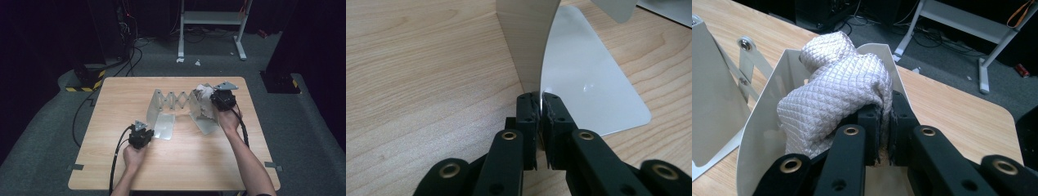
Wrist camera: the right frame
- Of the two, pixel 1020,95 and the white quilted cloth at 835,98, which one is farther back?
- Pixel 1020,95.
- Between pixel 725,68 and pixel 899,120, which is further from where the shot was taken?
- That's pixel 725,68.
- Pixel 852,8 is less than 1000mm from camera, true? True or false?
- false
